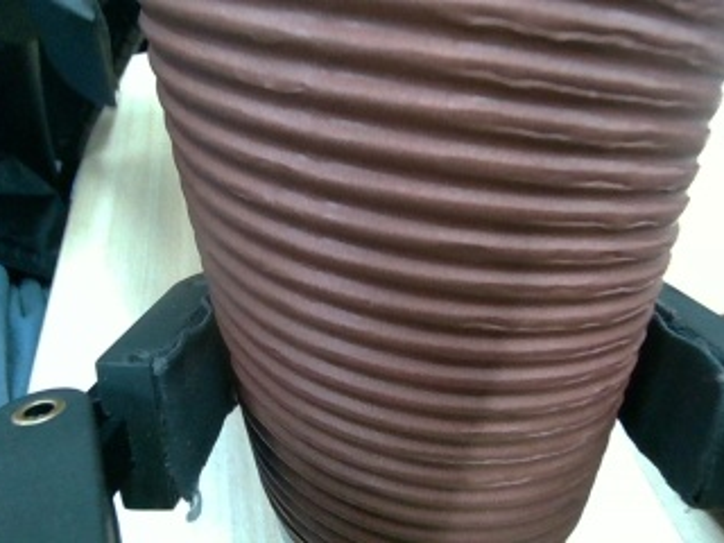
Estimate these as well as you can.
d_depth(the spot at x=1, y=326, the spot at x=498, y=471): 18.3 cm
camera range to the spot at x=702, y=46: 4.4 cm
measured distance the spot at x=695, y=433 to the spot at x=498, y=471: 2.9 cm
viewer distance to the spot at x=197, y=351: 7.3 cm
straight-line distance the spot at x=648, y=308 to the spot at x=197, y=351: 6.2 cm
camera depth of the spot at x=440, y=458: 6.1 cm
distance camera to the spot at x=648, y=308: 6.2 cm
